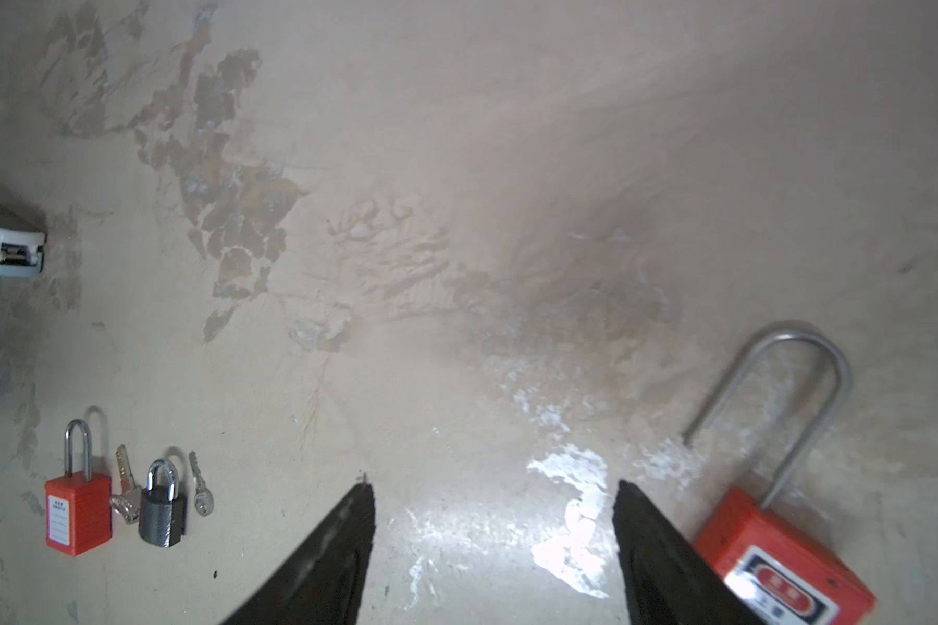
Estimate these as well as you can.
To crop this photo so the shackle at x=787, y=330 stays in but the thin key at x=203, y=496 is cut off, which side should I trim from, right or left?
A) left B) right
A
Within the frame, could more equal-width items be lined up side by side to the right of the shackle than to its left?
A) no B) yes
A
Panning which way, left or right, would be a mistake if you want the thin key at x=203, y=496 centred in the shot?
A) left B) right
B
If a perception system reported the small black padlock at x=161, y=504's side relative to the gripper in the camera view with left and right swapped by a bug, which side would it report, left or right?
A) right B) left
A
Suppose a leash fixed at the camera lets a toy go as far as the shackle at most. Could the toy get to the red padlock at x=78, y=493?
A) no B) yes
A
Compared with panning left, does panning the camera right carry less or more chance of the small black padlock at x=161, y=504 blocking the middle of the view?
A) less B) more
A
